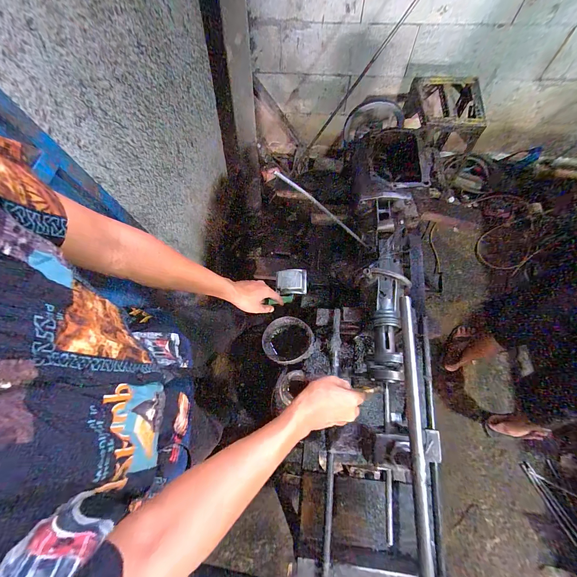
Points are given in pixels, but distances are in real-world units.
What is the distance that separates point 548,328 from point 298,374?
1.239m

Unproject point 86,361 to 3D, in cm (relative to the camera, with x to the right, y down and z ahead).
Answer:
(-18.8, 6.8, 24.9)

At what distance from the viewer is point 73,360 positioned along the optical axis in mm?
236

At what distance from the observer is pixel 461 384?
1.258 meters

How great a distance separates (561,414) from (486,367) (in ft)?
0.933

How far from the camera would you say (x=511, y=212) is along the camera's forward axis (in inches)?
57.22

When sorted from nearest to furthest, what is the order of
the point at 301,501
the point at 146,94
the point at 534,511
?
the point at 301,501 → the point at 146,94 → the point at 534,511

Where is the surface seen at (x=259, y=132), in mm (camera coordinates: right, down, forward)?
(-172, -935, 1606)

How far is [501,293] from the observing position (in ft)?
4.439

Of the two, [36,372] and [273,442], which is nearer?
[36,372]

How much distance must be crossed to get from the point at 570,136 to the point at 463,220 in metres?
0.683

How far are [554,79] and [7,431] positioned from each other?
196.3cm

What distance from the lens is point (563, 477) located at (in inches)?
42.14

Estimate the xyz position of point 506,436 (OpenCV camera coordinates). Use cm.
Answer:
(92.7, 63.0, 113.9)

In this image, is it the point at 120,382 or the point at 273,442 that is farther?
the point at 273,442

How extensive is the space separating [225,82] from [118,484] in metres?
1.545

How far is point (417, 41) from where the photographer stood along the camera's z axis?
1.083 meters

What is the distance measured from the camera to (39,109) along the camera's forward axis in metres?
0.551

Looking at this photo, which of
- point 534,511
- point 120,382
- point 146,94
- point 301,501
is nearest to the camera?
point 120,382

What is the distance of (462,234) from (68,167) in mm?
1748

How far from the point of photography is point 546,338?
1167 mm

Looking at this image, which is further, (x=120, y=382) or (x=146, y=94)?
(x=146, y=94)

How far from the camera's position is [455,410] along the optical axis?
1.221m
